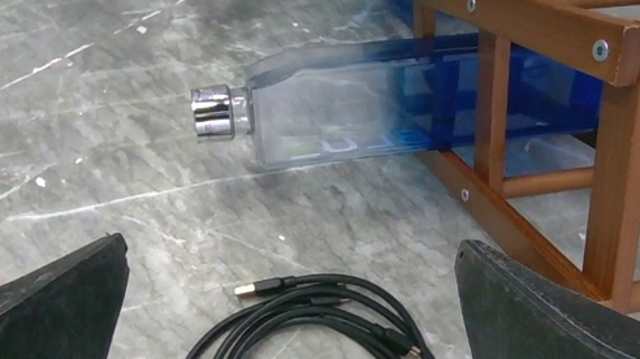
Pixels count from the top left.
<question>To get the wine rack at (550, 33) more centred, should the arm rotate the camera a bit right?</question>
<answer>Yes.</answer>
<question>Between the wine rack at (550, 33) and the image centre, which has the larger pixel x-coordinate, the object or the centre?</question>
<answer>The object.</answer>
